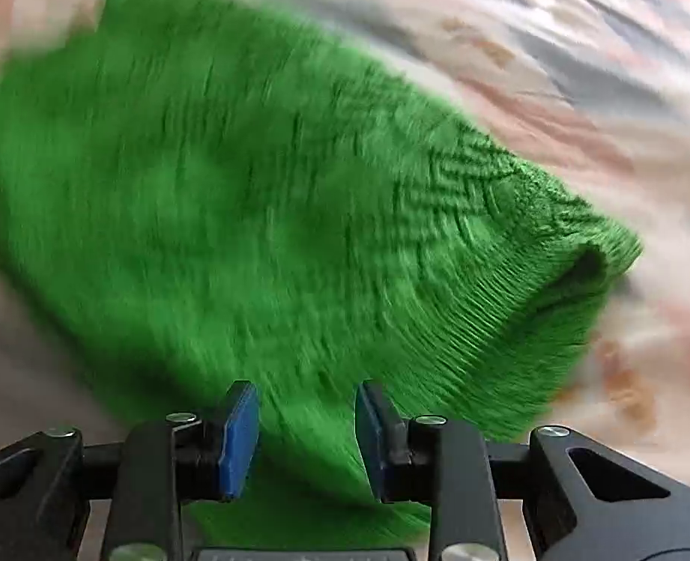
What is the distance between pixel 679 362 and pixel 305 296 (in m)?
0.200

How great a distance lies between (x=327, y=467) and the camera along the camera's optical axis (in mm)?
187

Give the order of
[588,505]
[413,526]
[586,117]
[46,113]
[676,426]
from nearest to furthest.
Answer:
[588,505], [413,526], [676,426], [46,113], [586,117]

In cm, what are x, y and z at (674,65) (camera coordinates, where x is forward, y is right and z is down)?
(55.3, 40.0, -25.3)

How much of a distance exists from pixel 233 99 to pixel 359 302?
0.132 meters

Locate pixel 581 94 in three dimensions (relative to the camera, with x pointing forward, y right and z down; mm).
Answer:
(445, 211, -162)

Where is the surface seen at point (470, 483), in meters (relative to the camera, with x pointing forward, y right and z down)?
(0.077, 0.019, 0.030)

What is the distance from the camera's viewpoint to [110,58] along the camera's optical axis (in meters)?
0.303

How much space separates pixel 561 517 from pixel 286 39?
30.6 cm

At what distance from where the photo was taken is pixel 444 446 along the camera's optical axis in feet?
0.292

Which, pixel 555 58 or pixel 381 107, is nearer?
pixel 381 107

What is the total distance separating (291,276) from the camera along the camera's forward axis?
237mm

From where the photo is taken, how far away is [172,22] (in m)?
0.323

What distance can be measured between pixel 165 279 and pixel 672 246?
313mm

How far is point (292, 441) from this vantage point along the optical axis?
191mm

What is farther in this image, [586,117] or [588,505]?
[586,117]

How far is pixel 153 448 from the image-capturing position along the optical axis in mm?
83

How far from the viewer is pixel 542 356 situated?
238 millimetres

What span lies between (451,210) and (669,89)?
1.275ft

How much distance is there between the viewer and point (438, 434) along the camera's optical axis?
0.311ft

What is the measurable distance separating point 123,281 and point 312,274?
80 mm

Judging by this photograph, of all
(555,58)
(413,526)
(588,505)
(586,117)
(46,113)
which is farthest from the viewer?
(555,58)
